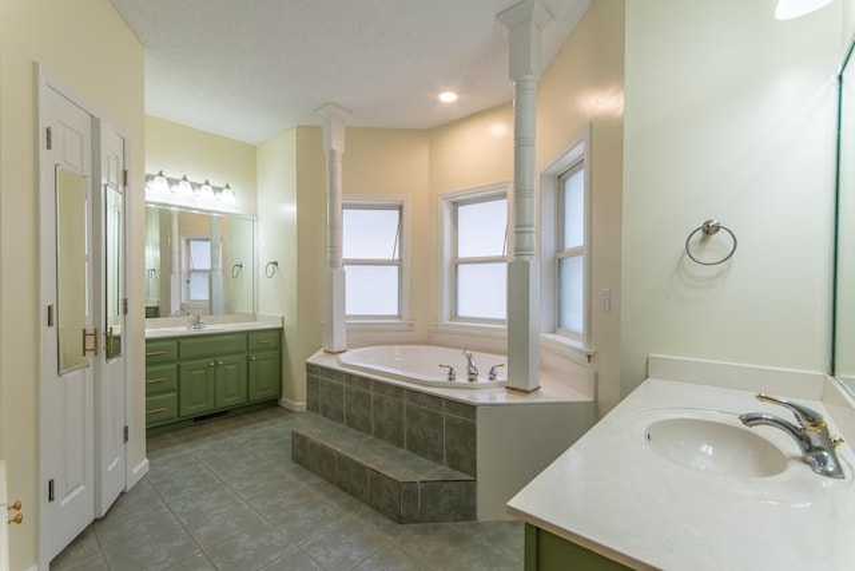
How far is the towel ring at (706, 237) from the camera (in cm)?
156.8
